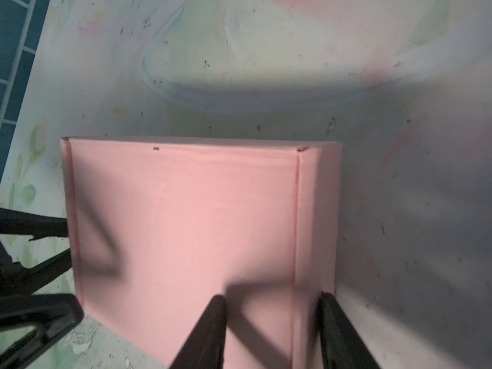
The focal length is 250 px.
Forward gap along the gripper's axis between gripper tips and the finished pink box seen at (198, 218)? [cm] Use a full sentence.
The axial distance from the jaws to the finished pink box is 1.9cm.
Is the gripper's aim off the finished pink box by no more than 2cm?
No
